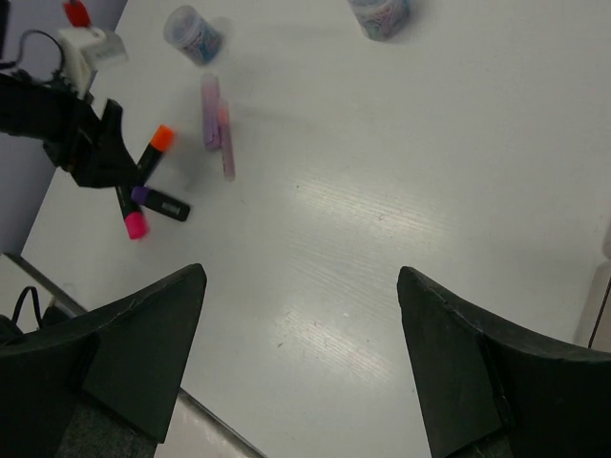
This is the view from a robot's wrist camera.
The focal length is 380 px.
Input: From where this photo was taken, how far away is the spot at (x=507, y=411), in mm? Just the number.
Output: 64
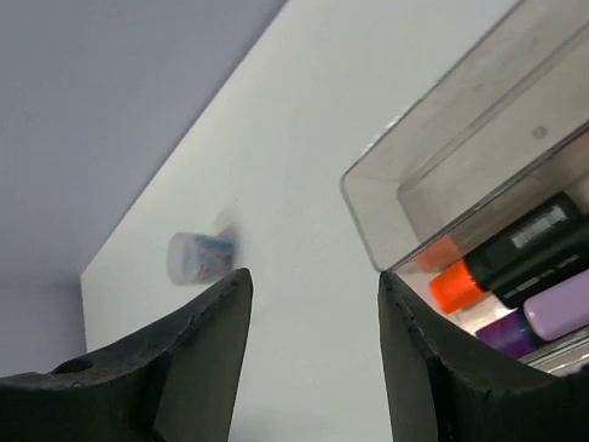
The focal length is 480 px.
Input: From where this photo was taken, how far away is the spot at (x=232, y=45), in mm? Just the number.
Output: 541
